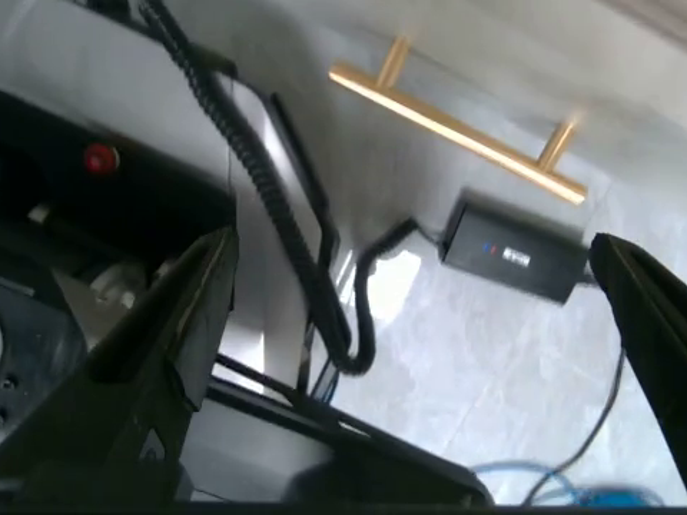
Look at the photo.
(1) Estimate how far point x=365, y=195 lies from point x=7, y=90 in the physical scene. [centimeters] Reply in plain English.
Solution: Around 44.2 cm, point to point.
(2) Depth estimate for point x=530, y=341, please. [centimeters] Reply in plain English.
Solution: Its depth is about 78.0 cm.
(3) the depth at point x=22, y=110? [centimeters] Reply in plain English.
Solution: That's 47.9 cm.
